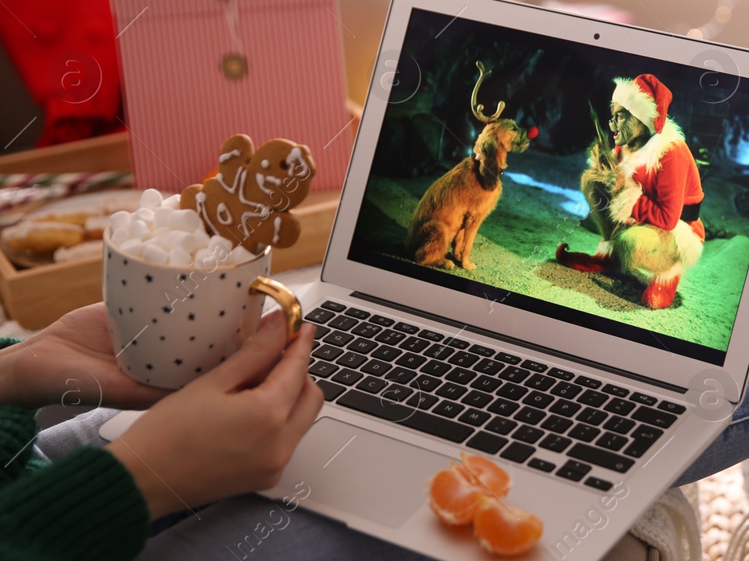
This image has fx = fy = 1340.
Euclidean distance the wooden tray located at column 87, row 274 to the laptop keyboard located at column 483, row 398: 36.2 centimetres
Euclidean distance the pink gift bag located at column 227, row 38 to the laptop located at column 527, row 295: 39.7 centimetres
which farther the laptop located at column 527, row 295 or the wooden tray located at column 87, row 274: the wooden tray
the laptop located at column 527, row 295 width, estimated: 35.6 centimetres
